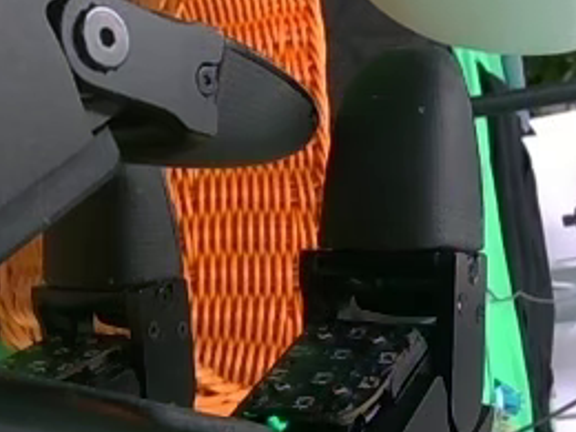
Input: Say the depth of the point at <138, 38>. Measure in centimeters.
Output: I'd estimate 10.0 cm.
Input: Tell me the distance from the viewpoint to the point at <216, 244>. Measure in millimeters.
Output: 443 mm, roughly.
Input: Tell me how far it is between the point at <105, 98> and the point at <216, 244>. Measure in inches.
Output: About 13.6 in, straight-line.
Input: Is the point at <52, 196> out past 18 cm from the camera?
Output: No
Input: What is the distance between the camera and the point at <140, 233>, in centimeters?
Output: About 14.9 cm from the camera.
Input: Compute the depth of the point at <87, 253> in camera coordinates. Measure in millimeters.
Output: 148 mm.
